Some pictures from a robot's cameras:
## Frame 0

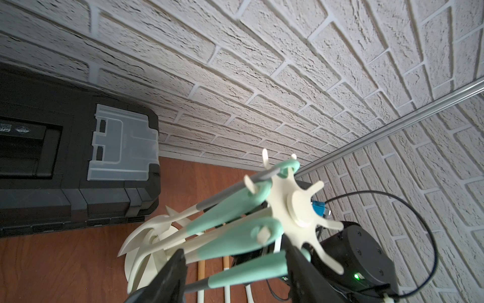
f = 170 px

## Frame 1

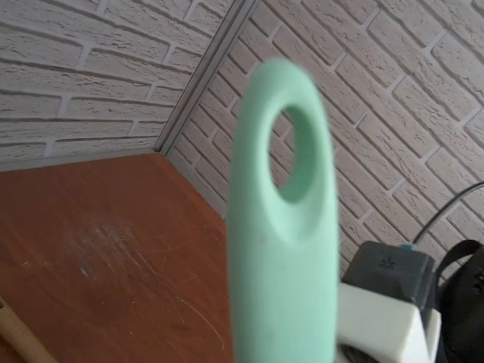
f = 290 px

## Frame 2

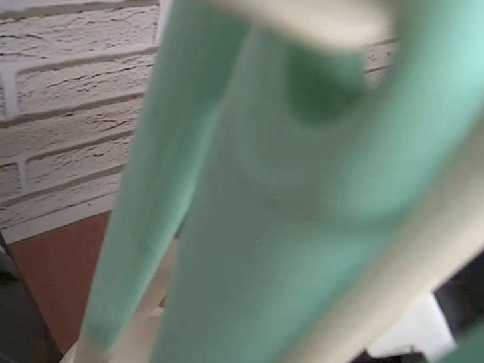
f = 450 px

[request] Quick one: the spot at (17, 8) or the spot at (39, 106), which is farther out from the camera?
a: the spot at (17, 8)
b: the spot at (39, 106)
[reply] b
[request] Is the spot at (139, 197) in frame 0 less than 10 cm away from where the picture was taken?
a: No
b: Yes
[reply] a
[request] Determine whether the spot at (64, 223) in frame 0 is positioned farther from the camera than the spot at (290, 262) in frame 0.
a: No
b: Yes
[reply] b
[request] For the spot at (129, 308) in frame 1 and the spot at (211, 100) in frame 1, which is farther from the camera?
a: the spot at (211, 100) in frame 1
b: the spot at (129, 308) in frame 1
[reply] a
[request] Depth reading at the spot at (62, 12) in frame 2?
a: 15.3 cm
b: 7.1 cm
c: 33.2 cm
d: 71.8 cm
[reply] c
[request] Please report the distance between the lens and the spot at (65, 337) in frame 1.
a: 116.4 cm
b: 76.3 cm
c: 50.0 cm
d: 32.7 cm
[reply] d
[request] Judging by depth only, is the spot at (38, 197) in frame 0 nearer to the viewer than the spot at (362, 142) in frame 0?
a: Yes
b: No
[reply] a
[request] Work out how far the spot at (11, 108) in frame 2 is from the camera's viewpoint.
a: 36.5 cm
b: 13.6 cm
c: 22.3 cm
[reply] a
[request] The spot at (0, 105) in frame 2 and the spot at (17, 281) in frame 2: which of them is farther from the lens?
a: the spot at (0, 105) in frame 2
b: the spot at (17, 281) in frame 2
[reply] a
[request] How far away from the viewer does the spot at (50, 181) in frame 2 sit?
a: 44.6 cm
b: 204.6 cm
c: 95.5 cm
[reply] a
